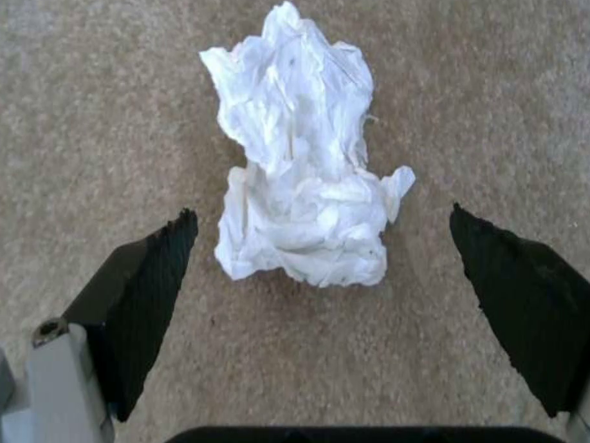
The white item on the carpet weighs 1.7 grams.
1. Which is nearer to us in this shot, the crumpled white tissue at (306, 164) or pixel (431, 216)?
The crumpled white tissue at (306, 164).
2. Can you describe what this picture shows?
A crumpled white tissue lies on a beige-brown carpet between the two black fingers of a gripper.
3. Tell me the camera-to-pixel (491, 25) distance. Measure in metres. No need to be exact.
0.20 m.
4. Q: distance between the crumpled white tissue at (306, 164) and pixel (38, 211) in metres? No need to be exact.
0.14 m.
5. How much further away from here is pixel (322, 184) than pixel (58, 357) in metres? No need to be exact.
0.09 m.
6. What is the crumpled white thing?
A crumpled tissue
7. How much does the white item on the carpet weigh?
It weighs 1.7 grams.
